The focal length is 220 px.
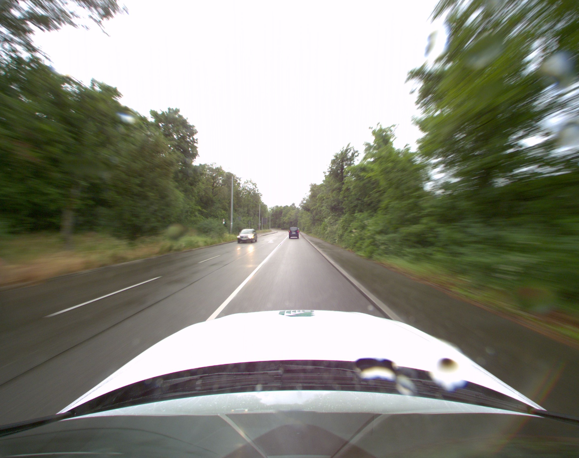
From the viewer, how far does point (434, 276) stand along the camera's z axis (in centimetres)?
582

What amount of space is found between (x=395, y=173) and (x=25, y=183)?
21.4 metres

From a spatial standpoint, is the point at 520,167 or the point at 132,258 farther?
the point at 132,258

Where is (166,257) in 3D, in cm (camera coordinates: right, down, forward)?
(-755, 171, 1285)

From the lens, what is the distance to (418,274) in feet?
20.3

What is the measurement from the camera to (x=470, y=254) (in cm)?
503

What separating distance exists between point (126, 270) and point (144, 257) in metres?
3.19

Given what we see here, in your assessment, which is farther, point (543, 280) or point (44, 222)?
point (44, 222)

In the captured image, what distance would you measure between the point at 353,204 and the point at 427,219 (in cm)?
852

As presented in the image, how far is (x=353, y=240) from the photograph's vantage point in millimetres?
13993

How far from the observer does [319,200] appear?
1510 inches

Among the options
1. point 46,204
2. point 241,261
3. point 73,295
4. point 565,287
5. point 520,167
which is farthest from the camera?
point 46,204

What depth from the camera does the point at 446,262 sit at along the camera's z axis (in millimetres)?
6159

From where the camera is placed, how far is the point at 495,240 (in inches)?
205

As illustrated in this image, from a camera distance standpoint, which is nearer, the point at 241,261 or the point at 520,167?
the point at 520,167

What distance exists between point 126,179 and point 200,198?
1591 inches

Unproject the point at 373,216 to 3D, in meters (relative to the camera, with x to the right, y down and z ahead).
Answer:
(4.93, -0.67, 13.31)

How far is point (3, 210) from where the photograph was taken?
38.4 feet

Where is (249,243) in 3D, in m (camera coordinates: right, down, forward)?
(-4.62, 1.61, 22.88)

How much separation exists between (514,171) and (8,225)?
1613 centimetres

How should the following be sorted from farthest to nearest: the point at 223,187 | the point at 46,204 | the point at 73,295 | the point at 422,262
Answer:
the point at 223,187 → the point at 46,204 → the point at 422,262 → the point at 73,295

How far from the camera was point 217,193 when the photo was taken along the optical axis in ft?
173

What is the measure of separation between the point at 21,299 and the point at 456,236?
9.70 metres
